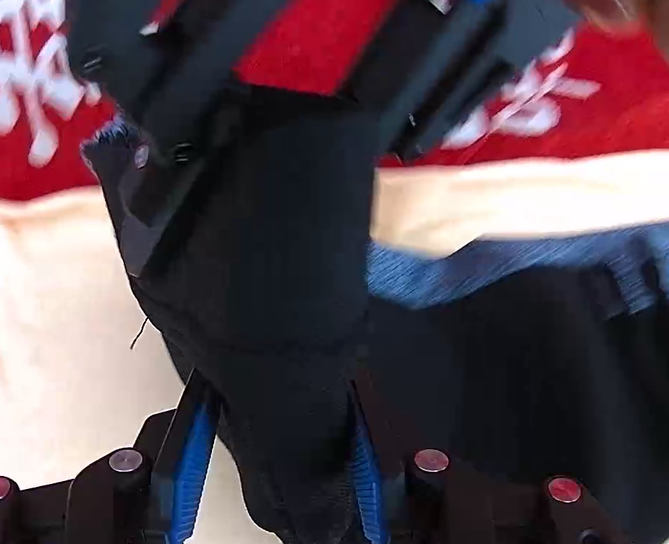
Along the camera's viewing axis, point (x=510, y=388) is 25.0 centimetres out.
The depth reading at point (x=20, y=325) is 28.1 centimetres.
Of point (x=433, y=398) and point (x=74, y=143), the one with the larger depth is point (x=74, y=143).
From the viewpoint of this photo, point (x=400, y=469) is 8.1 centimetres away.
